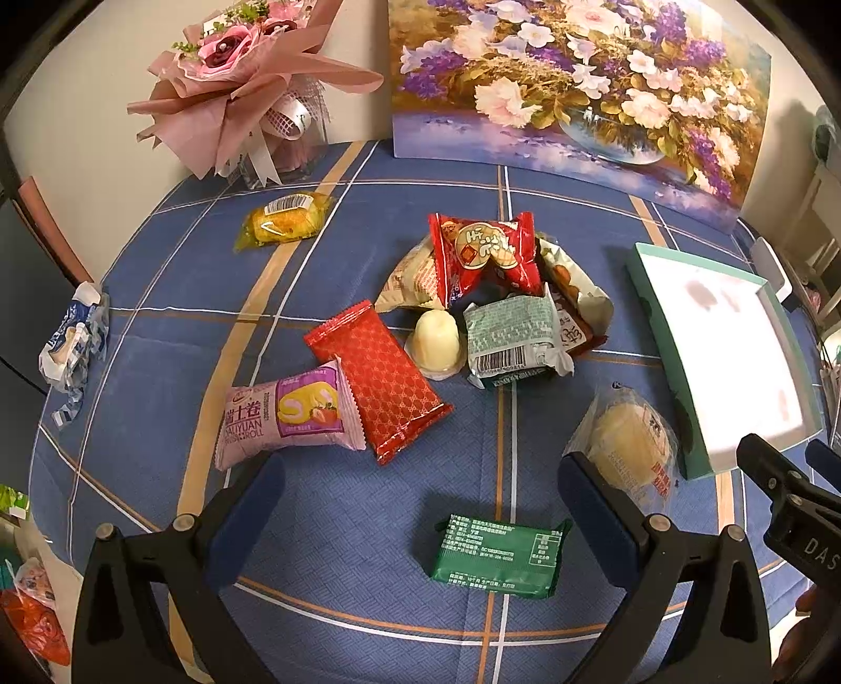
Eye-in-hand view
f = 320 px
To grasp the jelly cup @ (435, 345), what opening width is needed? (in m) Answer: 0.04 meters
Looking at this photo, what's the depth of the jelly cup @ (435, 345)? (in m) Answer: 0.23 meters
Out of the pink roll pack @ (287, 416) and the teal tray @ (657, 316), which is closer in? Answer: the pink roll pack
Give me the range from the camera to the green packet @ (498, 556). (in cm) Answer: 16 centimeters
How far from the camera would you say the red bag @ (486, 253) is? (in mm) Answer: 212 millimeters
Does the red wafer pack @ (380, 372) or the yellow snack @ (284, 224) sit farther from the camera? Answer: the yellow snack
